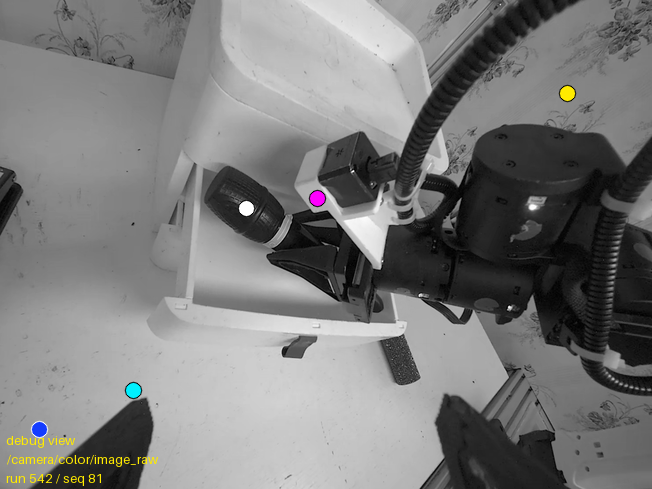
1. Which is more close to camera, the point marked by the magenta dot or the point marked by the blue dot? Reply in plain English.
The point marked by the magenta dot sits closer.
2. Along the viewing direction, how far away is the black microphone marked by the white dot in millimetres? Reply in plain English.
236 mm.
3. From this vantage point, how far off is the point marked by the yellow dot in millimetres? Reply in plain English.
Its depth is about 685 mm.
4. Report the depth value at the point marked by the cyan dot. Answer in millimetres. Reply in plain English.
The camera is 281 mm from the point marked by the cyan dot.
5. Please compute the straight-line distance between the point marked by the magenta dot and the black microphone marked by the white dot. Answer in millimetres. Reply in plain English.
Just about 80 mm.
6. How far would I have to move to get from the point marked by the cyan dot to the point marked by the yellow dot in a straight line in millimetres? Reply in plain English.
I'd say 922 mm.
